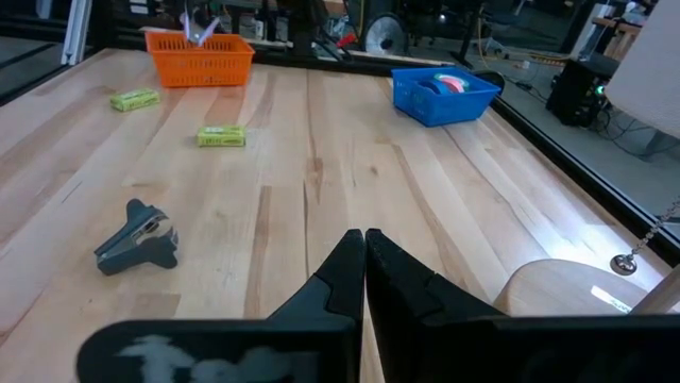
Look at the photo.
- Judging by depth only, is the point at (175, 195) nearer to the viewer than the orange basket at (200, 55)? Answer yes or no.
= Yes.
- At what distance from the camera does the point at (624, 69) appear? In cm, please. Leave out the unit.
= 15.6
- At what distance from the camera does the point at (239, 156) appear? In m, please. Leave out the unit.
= 0.392
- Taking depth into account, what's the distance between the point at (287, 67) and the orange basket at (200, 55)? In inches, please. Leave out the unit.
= 8.0
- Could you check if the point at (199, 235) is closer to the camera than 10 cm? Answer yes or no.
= No.
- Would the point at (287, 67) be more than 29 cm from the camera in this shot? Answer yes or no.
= Yes.
